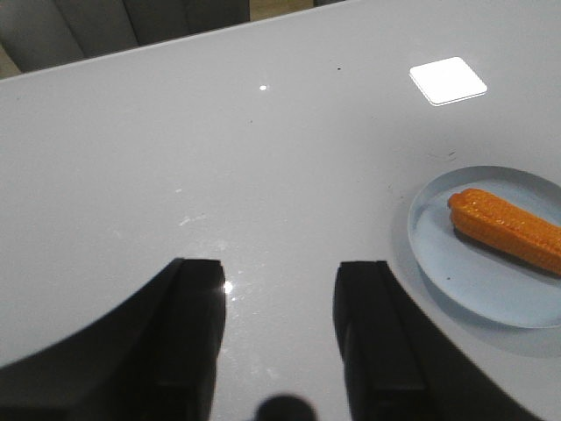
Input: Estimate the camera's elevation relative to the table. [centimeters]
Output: Around 39.3 centimeters
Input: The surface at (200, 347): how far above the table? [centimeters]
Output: Around 31.1 centimeters
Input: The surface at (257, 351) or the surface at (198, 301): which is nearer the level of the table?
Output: The surface at (257, 351)
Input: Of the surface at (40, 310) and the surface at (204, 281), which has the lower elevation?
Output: The surface at (40, 310)
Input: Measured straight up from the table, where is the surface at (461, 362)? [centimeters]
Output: Around 31.2 centimeters
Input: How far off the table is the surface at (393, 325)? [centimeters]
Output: Around 30.6 centimeters
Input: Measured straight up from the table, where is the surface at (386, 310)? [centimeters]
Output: Around 30.3 centimeters
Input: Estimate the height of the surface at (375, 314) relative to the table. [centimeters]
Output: Around 30.4 centimeters
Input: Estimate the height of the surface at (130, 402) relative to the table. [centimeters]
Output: Around 31.8 centimeters
